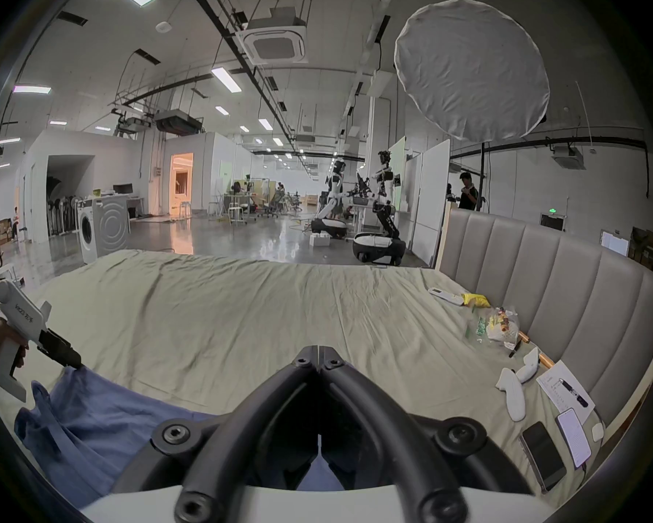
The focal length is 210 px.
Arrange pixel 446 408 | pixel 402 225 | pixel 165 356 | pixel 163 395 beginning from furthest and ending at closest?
pixel 402 225 > pixel 165 356 > pixel 446 408 > pixel 163 395

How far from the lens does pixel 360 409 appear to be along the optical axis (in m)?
0.061

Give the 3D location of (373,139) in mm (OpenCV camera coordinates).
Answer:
(1382, -3533, 5268)

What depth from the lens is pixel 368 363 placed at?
15.73 inches

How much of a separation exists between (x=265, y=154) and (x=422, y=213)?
19.562ft

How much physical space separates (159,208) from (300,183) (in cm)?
525.4

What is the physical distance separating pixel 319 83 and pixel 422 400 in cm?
761.0

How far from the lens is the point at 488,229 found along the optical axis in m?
0.679

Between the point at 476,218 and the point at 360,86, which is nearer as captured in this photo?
the point at 476,218

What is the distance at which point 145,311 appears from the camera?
42.9 centimetres

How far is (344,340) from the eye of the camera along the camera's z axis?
47.1 cm

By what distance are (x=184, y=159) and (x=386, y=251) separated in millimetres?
7479

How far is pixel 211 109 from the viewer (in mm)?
5235

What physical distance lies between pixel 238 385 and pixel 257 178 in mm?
7522

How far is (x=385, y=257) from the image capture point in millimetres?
2700

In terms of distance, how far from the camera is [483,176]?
108.5 cm

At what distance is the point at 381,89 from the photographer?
3457 mm

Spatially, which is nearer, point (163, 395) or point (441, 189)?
point (163, 395)

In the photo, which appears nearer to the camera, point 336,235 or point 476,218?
point 476,218

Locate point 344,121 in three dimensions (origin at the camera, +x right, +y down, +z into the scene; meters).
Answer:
(0.694, -5.113, 6.494)

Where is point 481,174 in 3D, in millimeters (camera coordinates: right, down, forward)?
(1072, -587, 1082)

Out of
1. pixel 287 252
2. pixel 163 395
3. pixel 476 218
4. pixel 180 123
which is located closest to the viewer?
pixel 163 395

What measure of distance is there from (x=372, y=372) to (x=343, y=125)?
8.142 metres
